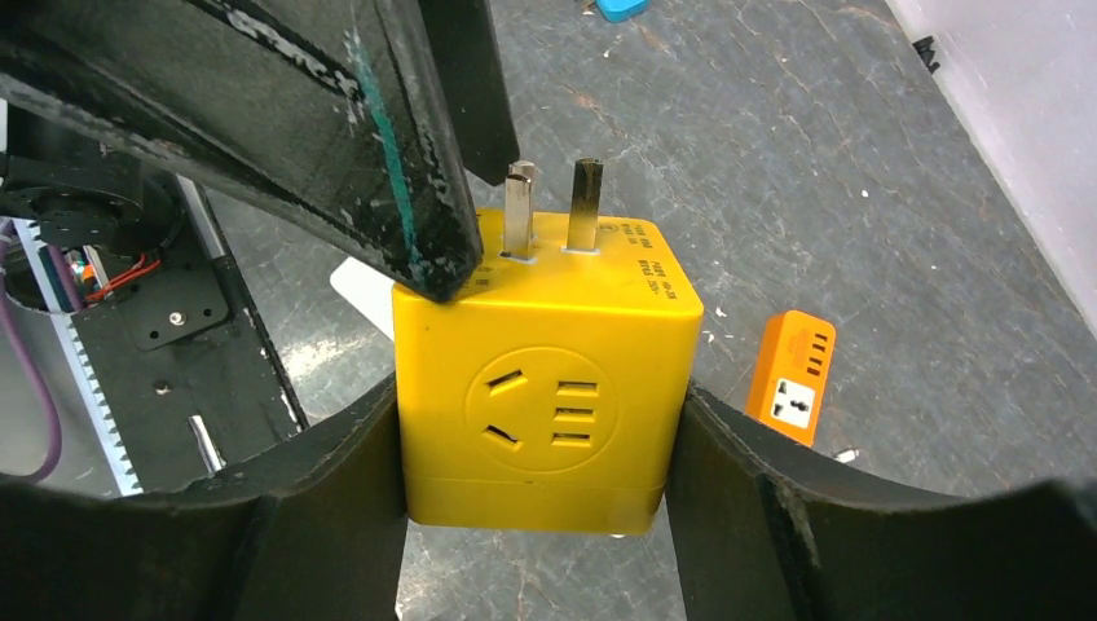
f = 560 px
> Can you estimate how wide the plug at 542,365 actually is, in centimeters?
The plug at 542,365 is approximately 5.6 centimeters in width.
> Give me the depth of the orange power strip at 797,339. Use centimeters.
Relative to the camera, the orange power strip at 797,339 sits at a depth of 47.3 centimeters.
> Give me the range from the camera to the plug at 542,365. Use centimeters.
The distance from the camera to the plug at 542,365 is 10.7 centimeters.
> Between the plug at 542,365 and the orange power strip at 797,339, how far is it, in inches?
The straight-line distance between the orange power strip at 797,339 and the plug at 542,365 is 16.7 inches.
